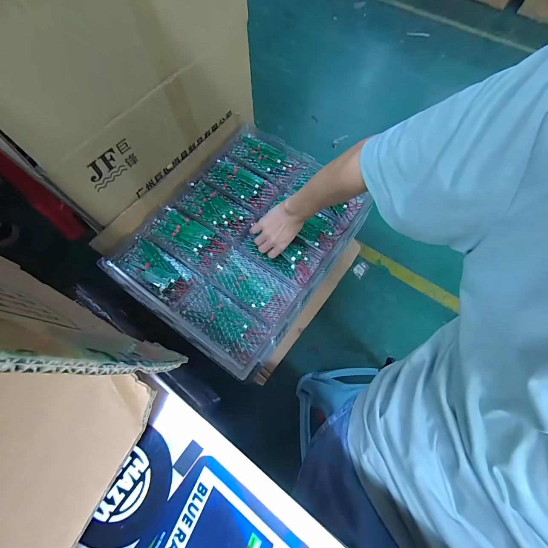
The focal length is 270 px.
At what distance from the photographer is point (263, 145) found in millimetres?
769

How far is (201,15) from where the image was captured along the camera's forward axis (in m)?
0.534

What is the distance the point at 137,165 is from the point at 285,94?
1.087m

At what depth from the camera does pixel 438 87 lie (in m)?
1.490

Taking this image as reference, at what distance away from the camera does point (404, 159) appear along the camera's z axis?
28.5 cm

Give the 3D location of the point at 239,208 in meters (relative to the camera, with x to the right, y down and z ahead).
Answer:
(-0.089, -0.167, 0.701)

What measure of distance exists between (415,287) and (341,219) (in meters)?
0.541

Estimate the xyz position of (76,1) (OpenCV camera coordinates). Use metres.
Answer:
(-0.266, -0.367, 0.370)

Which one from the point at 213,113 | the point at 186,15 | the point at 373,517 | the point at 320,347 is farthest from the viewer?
the point at 320,347

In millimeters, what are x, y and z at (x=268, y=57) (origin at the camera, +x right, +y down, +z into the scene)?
(-29, -1106, 1406)

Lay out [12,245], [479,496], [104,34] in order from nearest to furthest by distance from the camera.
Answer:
[479,496]
[104,34]
[12,245]

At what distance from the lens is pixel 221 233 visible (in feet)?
2.210

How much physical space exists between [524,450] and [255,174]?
27.98 inches

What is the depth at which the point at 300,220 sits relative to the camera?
536mm

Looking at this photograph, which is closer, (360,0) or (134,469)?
(134,469)

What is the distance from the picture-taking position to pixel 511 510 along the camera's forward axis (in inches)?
10.80

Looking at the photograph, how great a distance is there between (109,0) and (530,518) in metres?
0.801

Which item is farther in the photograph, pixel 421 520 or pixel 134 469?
pixel 421 520

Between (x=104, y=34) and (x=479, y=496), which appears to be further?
(x=104, y=34)

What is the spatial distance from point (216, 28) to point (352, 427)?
2.582 ft

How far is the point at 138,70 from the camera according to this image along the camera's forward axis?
484mm

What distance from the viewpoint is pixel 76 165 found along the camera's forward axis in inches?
19.64

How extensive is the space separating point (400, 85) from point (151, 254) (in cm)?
162.6
